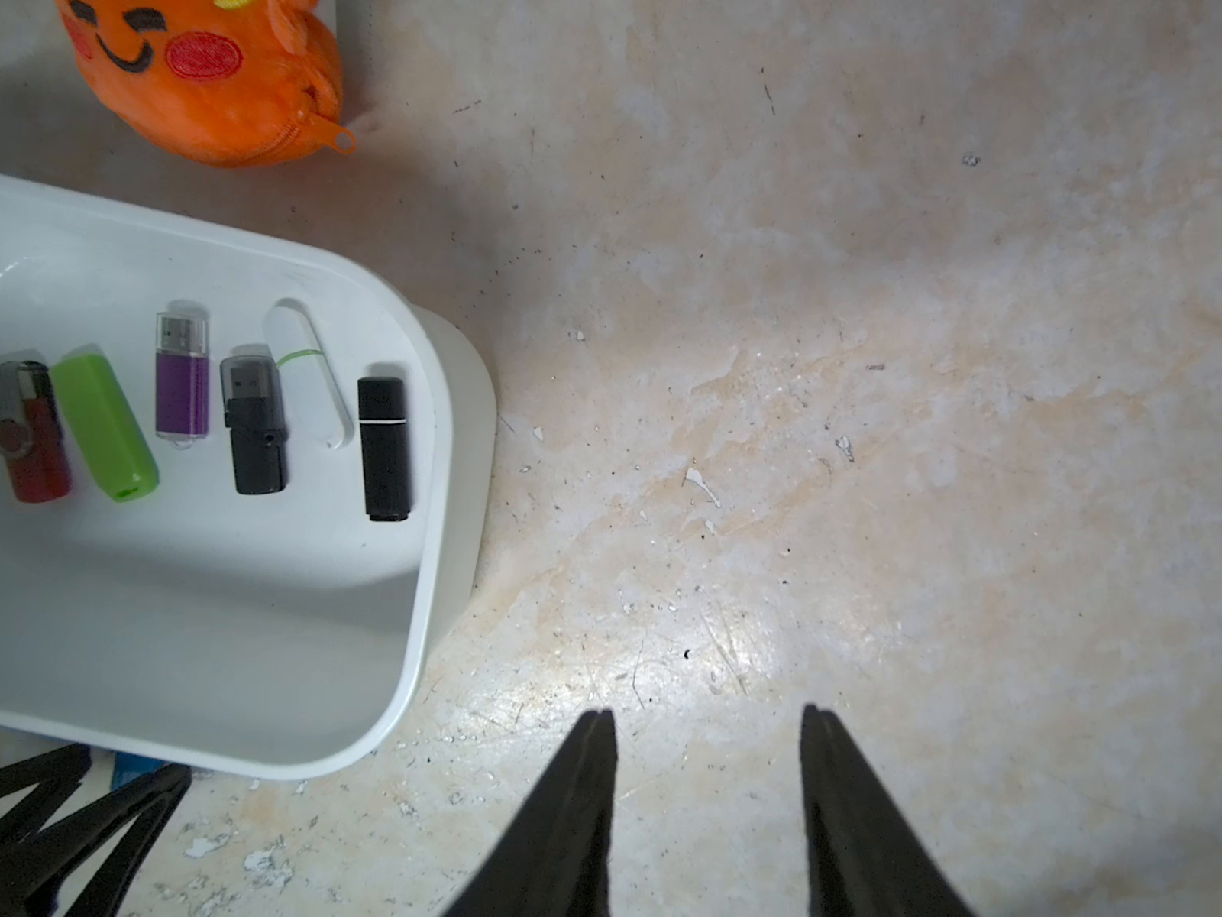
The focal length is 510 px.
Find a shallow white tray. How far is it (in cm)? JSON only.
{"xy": [203, 625], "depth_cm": 21.9}
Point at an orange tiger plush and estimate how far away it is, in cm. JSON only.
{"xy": [218, 74], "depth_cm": 16.7}
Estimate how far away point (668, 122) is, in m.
0.211
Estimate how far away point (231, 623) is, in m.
0.223
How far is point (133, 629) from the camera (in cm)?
21.0
